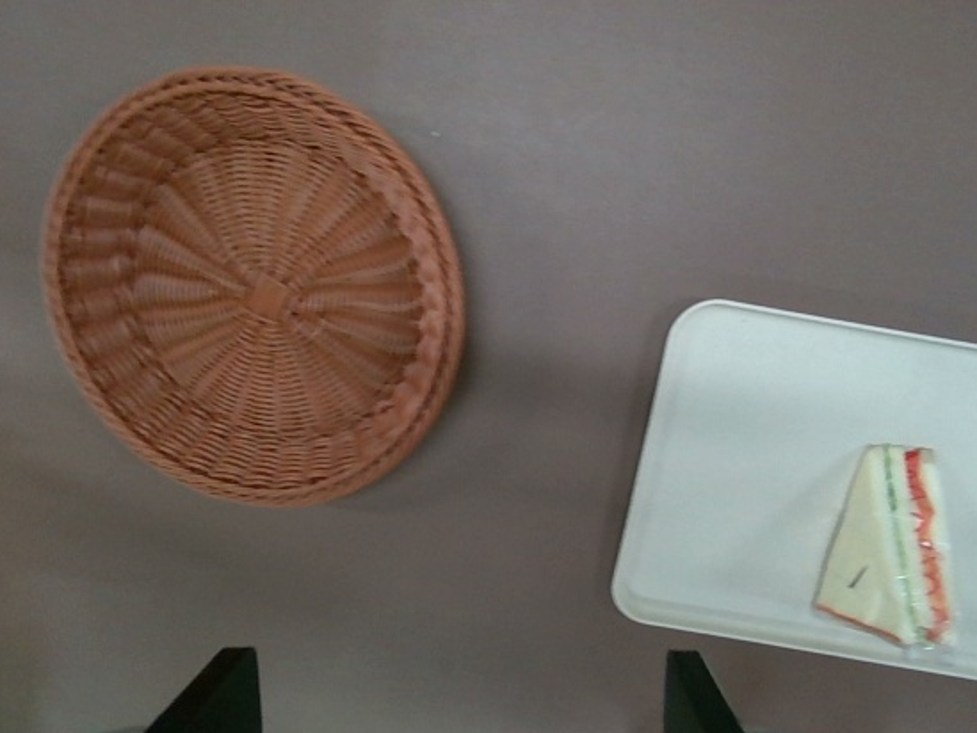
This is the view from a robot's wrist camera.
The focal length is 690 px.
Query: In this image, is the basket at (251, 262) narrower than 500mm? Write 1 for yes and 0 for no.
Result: 1
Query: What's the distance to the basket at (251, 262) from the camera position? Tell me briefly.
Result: From the viewpoint of this photo, the basket at (251, 262) is 49.5cm away.
